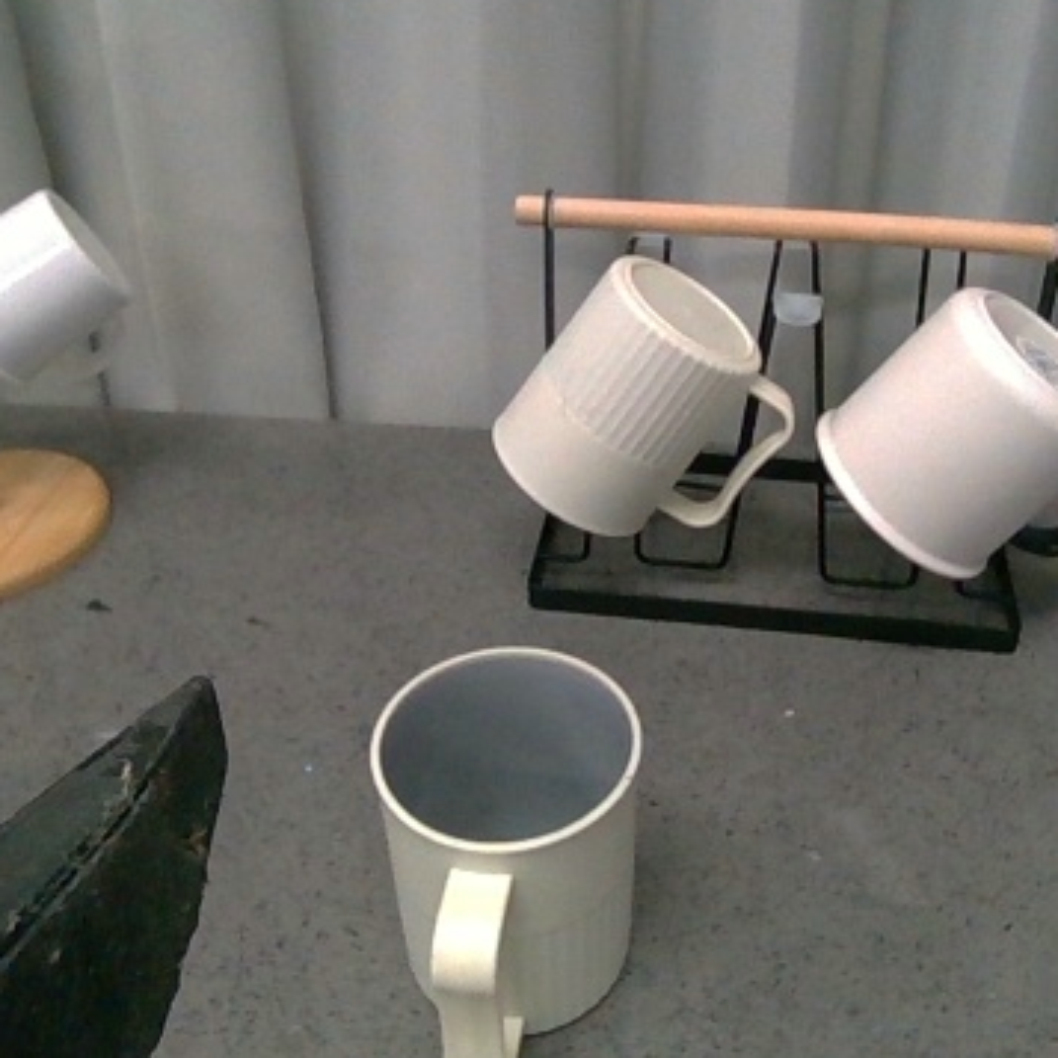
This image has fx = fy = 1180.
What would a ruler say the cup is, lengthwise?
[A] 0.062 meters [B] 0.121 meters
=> [B]
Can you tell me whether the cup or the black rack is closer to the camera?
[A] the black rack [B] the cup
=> [B]
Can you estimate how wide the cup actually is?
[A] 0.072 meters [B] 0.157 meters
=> [A]
